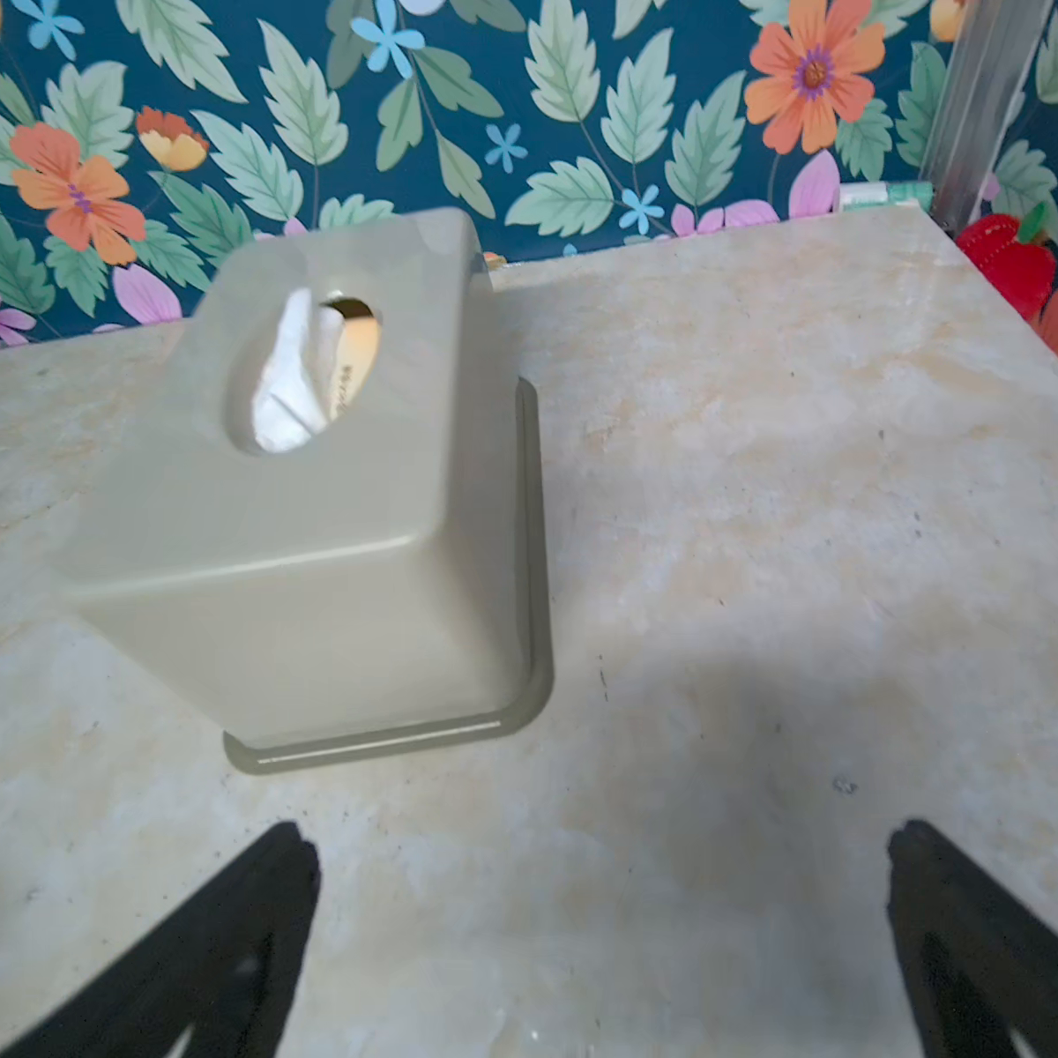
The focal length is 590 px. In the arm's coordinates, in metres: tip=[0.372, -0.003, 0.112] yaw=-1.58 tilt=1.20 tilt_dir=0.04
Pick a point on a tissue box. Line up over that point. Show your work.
Tissue box: pixel (334, 549)
Spot straight below the gripper: (617, 966)
Gap right in the picture ~ -0.063 m
Gap up in the picture ~ 0.071 m
Picture right, in the arm's axes = (cos(yaw), sin(yaw)) = (cos(-1.58), sin(-1.58)) = (-0.009, -1.000)
Picture up, in the arm's axes = (-sin(yaw), cos(yaw)) = (1.000, -0.009)
Move = gap right * picture right + gap up * picture up = -0.063 * (-0.009, -1.000) + 0.071 * (1.000, -0.009) = (0.072, 0.062) m
Goal = tip + move = (0.372, -0.003) + (0.072, 0.062) = (0.444, 0.059) m
Length of the move = sqrt(0.072**2 + 0.062**2) = 0.095 m
Lined up already (within 0.02 m)? 0.095 >= 0.02, so no
